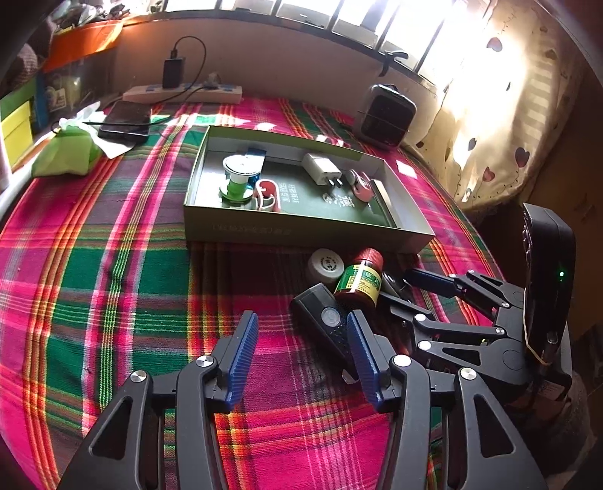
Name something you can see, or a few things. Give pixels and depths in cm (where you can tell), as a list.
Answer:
- green pouch (64, 155)
- phone (126, 121): 21.3 cm
- red cap (369, 257): 17.0 cm
- green-and-white spool (237, 175): 18.0 cm
- curtain (501, 124)
- black flat remote (328, 324): 13.8 cm

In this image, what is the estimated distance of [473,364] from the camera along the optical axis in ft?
0.315

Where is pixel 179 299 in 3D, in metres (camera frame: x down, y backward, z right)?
(0.028, -0.138, -0.081)

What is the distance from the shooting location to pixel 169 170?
208 mm

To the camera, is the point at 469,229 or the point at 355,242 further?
the point at 469,229

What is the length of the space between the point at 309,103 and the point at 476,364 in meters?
0.632

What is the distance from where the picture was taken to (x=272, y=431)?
10.6cm

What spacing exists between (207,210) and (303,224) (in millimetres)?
71

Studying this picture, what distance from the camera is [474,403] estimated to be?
50mm

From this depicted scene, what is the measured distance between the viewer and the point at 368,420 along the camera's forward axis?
0.405 ft

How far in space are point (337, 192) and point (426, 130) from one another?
1.754 ft

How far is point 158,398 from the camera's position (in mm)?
59

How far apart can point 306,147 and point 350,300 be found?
8.12 inches

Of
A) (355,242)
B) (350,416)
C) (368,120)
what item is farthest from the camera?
(368,120)

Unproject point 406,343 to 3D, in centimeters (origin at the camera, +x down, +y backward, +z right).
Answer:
(7.3, -16.9, 8.8)

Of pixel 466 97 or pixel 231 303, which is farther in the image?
pixel 466 97

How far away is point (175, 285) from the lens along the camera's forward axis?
143 mm

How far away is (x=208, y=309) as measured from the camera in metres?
0.141
